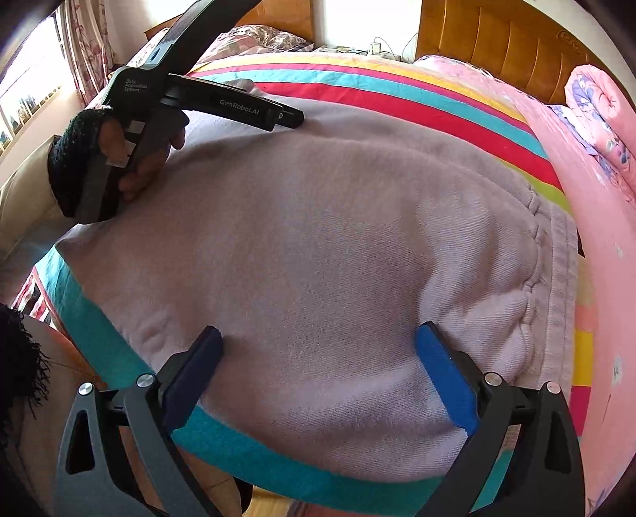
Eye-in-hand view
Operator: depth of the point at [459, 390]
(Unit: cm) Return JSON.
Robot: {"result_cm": 6.7}
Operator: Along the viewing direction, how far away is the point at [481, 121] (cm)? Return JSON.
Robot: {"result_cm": 22.3}
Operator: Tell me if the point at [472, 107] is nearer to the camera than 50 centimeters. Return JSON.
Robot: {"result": true}
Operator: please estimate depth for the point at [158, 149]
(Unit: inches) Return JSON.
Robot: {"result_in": 6.0}
